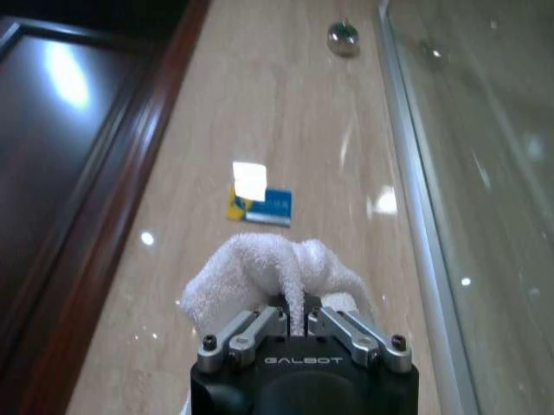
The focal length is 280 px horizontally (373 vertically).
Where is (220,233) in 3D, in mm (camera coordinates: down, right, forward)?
(30, -105, 500)

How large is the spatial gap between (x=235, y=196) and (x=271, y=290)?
349mm

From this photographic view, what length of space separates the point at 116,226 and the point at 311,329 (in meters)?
0.416

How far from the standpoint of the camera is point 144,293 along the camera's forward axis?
1.440 ft

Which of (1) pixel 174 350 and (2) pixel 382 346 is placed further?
(1) pixel 174 350

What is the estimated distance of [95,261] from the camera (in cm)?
44.1

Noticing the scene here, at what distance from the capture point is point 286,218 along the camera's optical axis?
521 millimetres

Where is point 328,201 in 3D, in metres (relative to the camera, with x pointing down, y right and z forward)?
(-0.014, 0.095, 0.546)

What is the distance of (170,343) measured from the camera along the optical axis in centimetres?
40.9

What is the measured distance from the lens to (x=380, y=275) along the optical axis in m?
0.484

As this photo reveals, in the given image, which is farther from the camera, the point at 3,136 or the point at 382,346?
the point at 3,136

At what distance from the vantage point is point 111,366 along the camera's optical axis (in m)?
0.387

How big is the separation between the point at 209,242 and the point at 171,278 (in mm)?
75

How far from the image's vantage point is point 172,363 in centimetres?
39.6

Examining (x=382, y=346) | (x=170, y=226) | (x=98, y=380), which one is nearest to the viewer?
(x=382, y=346)

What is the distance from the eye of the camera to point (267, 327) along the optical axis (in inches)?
6.02

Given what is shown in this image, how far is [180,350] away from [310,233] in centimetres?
25.7

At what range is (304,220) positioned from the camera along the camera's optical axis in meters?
0.524

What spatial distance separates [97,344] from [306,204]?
0.376 m

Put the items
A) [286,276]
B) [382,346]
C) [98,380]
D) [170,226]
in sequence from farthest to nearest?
[170,226] > [98,380] > [286,276] > [382,346]

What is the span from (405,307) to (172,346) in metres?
0.368

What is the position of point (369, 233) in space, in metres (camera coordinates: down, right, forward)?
(0.031, 0.167, 0.521)

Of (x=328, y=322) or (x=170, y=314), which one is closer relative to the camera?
(x=328, y=322)
